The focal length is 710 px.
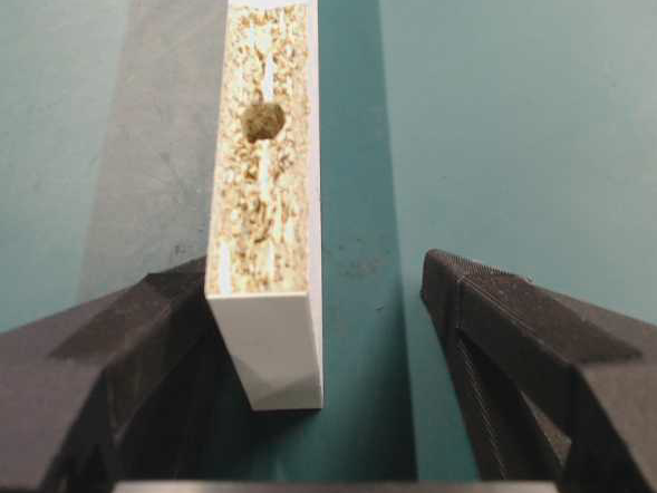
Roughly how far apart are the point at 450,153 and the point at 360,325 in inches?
2.34

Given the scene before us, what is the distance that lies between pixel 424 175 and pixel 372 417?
71mm

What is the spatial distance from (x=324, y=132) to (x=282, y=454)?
3.71 inches

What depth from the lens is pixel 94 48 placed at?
0.230 m

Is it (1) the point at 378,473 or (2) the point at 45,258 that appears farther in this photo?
(2) the point at 45,258

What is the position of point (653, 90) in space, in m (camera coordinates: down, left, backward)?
(-0.047, -0.098, -0.213)

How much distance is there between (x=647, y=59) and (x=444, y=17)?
0.065 m

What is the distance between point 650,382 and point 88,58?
7.91 inches

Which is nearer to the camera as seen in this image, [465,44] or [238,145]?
[238,145]

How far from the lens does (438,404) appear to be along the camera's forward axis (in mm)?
169

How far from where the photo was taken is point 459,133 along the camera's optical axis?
0.682ft

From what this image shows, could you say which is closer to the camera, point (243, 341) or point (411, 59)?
point (243, 341)

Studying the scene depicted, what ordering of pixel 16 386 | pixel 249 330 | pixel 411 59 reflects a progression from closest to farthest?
pixel 16 386 → pixel 249 330 → pixel 411 59

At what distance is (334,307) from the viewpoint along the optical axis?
0.597ft

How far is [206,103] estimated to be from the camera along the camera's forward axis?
0.217m

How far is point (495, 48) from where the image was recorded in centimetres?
22.4

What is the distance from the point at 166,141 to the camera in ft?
0.691

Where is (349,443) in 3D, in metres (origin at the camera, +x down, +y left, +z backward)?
(0.046, -0.005, -0.165)

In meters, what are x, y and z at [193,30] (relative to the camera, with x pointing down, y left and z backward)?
(-0.071, 0.044, -0.232)

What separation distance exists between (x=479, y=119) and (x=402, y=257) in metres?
0.052

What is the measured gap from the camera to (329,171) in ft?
0.666

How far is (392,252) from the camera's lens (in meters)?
0.189

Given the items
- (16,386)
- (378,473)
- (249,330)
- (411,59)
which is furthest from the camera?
(411,59)
